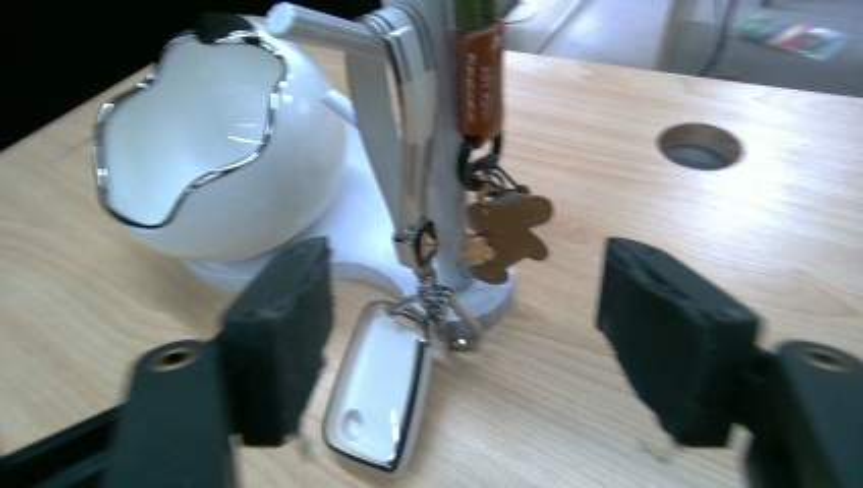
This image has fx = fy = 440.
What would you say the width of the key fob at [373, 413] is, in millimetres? 40
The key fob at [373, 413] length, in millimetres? 59
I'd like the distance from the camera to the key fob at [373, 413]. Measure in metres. 0.181
